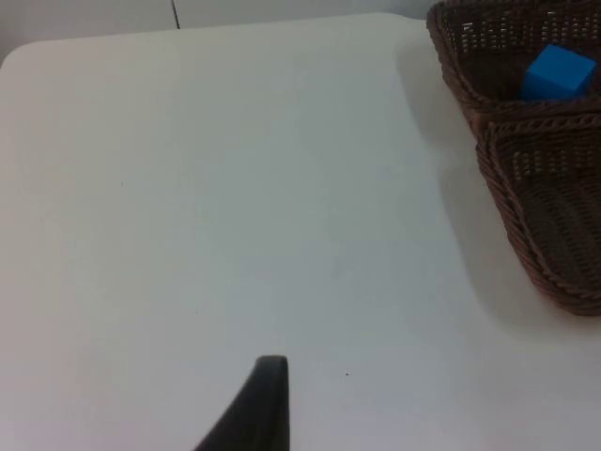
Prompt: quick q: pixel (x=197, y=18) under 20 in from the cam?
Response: no

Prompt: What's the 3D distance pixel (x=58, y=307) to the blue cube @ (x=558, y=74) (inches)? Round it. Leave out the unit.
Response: 19

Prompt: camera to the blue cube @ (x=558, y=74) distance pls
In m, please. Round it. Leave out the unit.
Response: 0.54

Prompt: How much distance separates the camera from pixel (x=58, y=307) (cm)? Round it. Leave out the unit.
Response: 47

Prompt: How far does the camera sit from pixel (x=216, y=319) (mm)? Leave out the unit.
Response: 460

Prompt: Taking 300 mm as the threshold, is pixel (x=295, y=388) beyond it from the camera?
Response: yes

